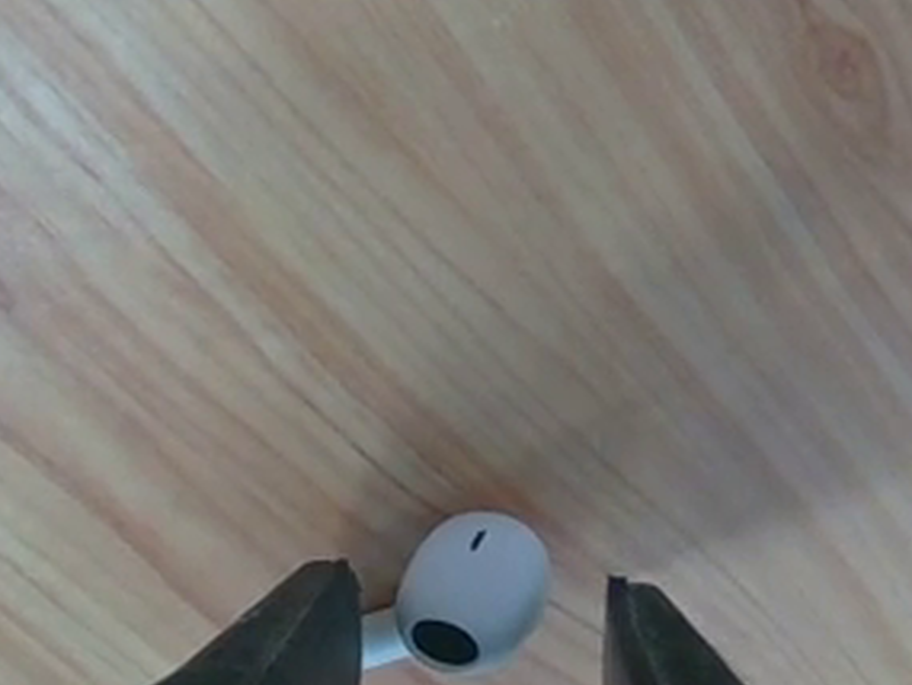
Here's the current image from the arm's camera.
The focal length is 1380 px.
- the white earbud measured width (cm): 1.6
- the white earbud camera depth (cm): 15.2
